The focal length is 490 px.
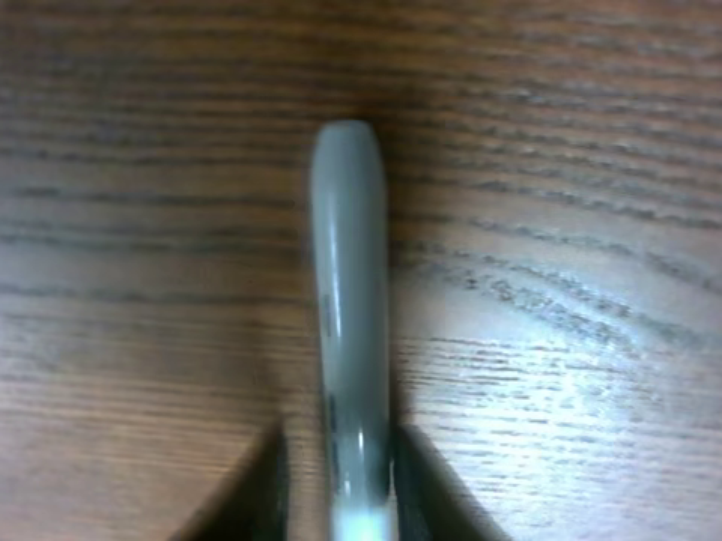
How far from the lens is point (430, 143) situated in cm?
7.6

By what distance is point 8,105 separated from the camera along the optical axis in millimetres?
76

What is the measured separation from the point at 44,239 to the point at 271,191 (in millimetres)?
43

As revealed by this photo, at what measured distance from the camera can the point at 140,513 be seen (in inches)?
4.44

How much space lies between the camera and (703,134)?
75 millimetres

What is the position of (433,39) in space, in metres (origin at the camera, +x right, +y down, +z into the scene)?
(0.010, -0.033, 0.070)

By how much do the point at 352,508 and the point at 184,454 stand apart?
0.039m

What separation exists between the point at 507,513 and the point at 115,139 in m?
0.109

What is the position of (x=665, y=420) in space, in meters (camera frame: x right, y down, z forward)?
(0.059, 0.029, 0.096)

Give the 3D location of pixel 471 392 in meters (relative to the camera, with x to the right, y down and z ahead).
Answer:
(0.021, 0.024, 0.095)

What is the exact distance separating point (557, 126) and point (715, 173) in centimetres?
2.6

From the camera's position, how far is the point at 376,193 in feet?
0.234

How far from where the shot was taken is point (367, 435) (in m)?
0.084

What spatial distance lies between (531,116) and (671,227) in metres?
0.030

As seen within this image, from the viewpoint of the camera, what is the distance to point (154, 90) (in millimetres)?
74

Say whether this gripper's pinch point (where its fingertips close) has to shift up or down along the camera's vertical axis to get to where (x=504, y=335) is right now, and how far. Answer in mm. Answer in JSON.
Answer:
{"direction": "up", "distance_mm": 23}

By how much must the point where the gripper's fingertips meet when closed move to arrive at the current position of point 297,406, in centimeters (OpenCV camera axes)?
(-1.0, -0.7, 0.3)

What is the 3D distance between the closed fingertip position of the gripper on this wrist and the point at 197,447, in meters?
0.033

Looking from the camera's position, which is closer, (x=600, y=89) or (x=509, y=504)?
(x=600, y=89)

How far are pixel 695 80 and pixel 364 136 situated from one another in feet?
0.159

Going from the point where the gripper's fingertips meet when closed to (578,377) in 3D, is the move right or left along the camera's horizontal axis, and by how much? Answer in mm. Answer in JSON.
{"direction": "right", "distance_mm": 44}

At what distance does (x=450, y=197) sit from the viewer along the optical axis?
80mm

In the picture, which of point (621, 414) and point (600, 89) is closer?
point (600, 89)

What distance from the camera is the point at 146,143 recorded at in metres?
0.077
